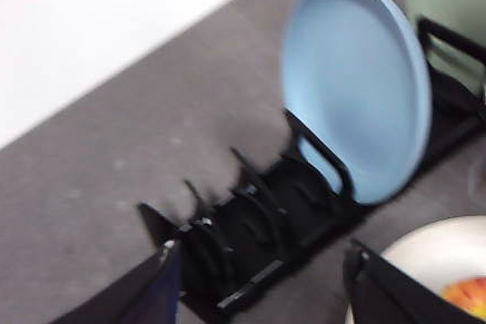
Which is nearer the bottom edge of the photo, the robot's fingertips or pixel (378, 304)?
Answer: pixel (378, 304)
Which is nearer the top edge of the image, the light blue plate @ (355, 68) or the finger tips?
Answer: the light blue plate @ (355, 68)
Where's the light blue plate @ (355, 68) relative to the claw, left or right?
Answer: right
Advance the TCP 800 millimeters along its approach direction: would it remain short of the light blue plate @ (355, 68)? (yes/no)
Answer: no
